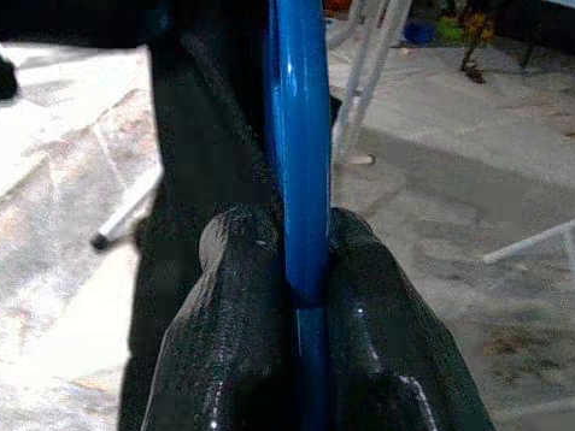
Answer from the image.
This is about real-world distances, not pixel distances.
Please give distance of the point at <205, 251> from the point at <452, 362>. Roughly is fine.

They're about 0.04 m apart.

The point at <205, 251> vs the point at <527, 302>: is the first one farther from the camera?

No

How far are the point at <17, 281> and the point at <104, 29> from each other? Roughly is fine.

It's about 0.85 m.

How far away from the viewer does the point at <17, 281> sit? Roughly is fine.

The point at <17, 281> sits about 0.89 m away.

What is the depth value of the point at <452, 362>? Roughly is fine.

0.06 m, roughly.

